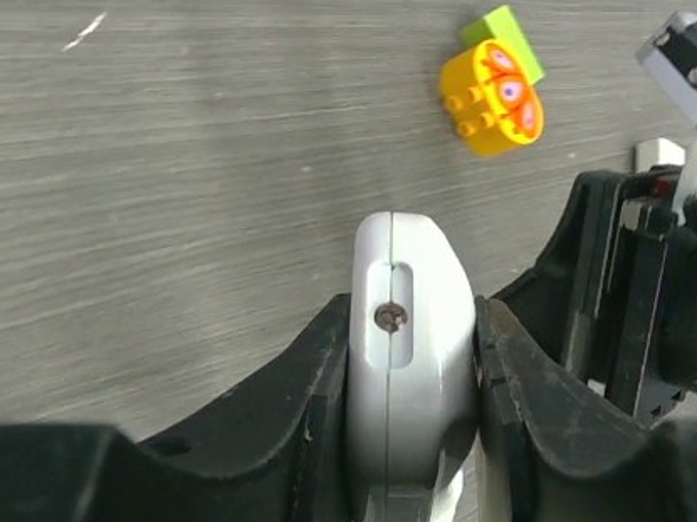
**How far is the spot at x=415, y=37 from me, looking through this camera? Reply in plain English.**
I'd say 41.4 centimeters.

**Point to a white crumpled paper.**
I'd need a view that shows the white crumpled paper, and this one doesn't.

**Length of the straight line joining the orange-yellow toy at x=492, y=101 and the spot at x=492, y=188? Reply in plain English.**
The distance is about 5.8 centimeters.

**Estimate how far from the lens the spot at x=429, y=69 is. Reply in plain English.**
Depth: 41.5 centimeters.

